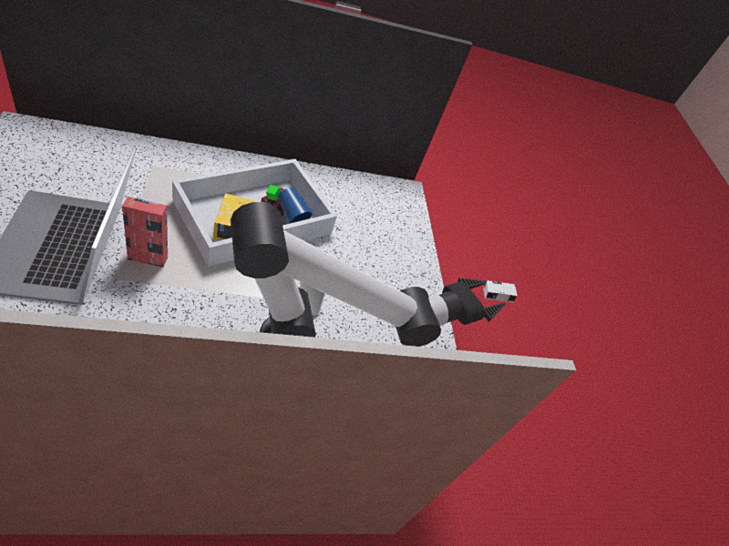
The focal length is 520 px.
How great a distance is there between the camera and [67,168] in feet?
4.78

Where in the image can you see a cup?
[293, 206]

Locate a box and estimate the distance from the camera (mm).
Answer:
(146, 231), 1234 mm

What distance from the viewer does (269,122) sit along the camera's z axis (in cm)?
173.4

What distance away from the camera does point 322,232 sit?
5.019 feet

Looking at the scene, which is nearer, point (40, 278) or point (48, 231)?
point (40, 278)

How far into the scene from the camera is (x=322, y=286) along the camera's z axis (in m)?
1.04

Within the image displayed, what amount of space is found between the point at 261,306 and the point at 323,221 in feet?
1.03

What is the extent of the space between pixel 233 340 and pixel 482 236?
7.312ft

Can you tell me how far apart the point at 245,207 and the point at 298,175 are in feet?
2.18

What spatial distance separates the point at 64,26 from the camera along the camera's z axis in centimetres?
145.8

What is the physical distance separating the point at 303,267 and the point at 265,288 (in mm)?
103

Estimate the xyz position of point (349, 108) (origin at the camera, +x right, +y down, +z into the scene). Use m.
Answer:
(-0.049, -0.538, 1.715)

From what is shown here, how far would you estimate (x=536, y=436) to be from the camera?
211.0cm

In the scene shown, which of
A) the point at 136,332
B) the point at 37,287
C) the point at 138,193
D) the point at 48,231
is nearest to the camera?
the point at 136,332

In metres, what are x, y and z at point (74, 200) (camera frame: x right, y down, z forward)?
(-0.760, -0.190, 1.375)

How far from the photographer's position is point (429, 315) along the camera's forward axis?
3.862 feet

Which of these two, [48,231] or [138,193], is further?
[138,193]

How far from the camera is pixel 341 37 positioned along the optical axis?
1.53 metres

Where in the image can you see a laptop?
(56,244)
